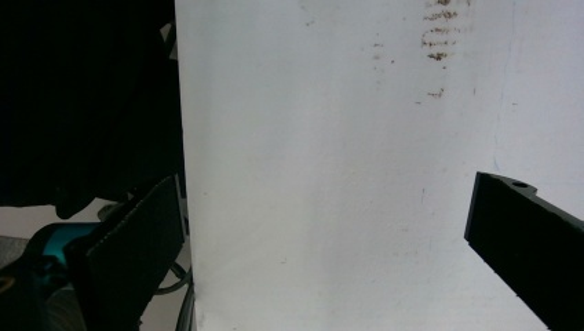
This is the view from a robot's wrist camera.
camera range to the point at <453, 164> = 28.6 cm.
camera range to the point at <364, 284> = 31.6 cm.
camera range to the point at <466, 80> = 27.0 cm.
